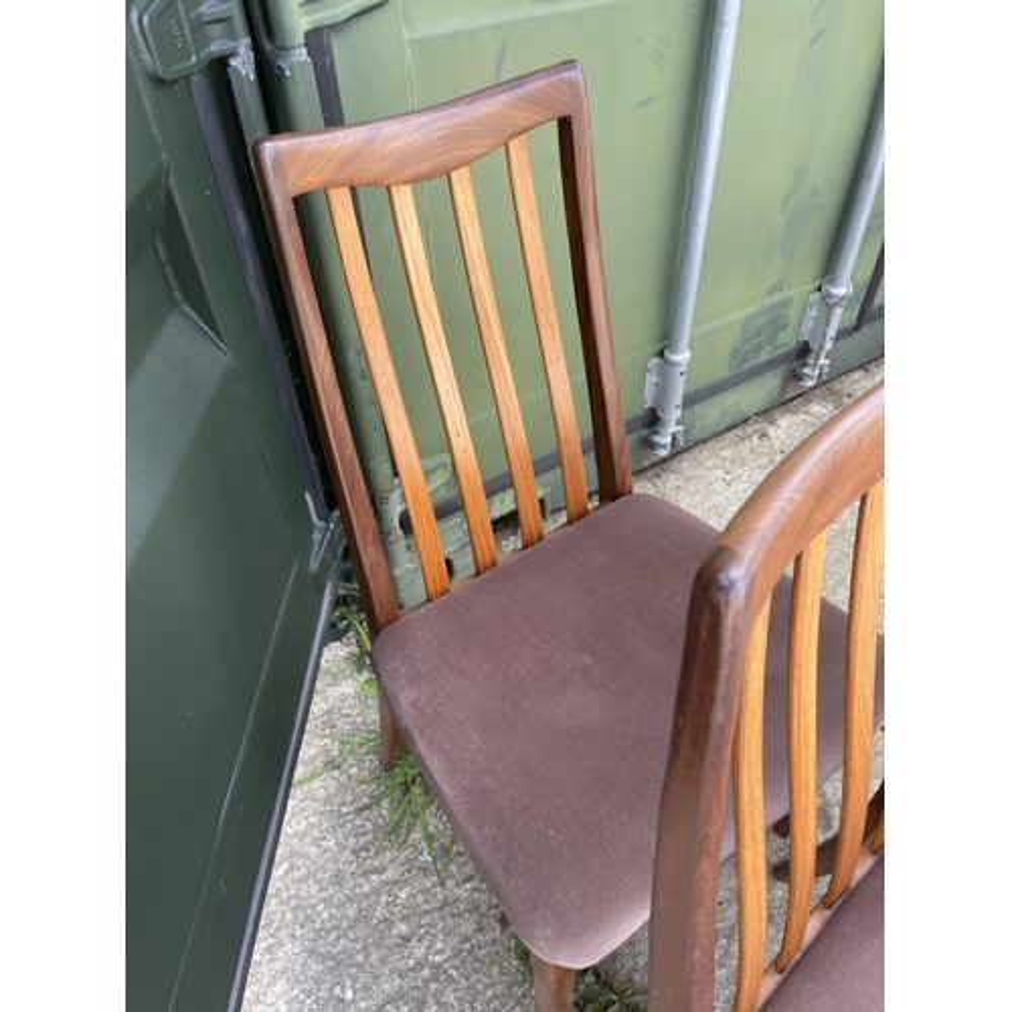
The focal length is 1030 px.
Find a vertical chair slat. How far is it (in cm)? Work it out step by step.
Location: (802, 741)
Edge pixels: (782, 968), (822, 531)
Apparent size = sqrt((822 - 782)^2 + (968 - 531)^2) = 439 px
Physical size: about 31.4 cm
Distance = focal length * physical size / apparent size = 1030 * 31.4 / 439 = 73.7 cm
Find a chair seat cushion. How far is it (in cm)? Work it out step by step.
Location: (571, 717)
Edge pixels: (515, 928), (636, 494)
Apparent size = sqrt((636 - 515)^2 + (928 - 494)^2) = 451 px
Physical size: about 46.0 cm
Distance = focal length * physical size / apparent size = 1030 * 46.0 / 451 = 105.1 cm
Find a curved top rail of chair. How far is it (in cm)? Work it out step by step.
Location: (424, 134)
Edge pixels: (270, 171), (581, 94)
Apparent size = sqrt((581 - 270)^2 + (171 - 94)^2) = 320 px
Physical size: about 32.2 cm
Distance = focal length * physical size / apparent size = 1030 * 32.2 / 320 = 103.6 cm
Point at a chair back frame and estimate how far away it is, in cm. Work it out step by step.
Location: (399, 171)
Edge pixels: (440, 106), (448, 587)
Apparent size = sqrt((448 - 440)^2 + (587 - 106)^2) = 481 px
Physical size: about 49.9 cm
Distance = focal length * physical size / apparent size = 1030 * 49.9 / 481 = 106.9 cm
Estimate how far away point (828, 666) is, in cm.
105.9
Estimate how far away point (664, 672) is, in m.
1.08
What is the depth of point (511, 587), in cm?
117.7
